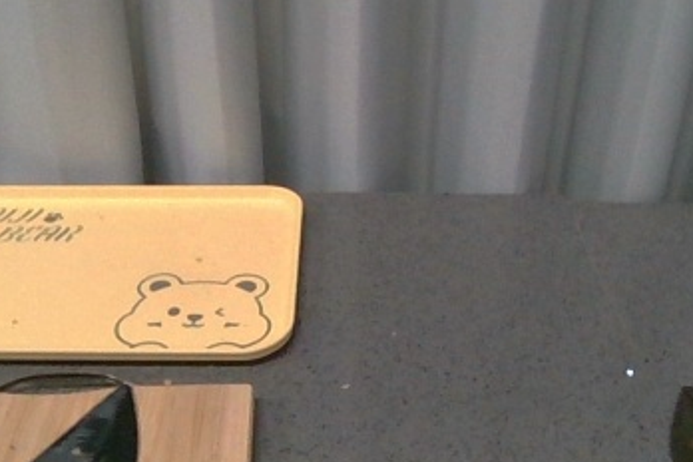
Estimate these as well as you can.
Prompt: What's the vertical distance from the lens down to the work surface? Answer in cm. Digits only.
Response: 33.1

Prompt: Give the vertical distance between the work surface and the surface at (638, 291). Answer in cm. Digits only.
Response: 0.0

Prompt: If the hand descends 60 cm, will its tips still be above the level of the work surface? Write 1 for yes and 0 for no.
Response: 0.

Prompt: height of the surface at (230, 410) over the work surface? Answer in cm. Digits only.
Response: 1.8

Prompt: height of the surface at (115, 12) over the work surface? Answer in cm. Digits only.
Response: 16.5

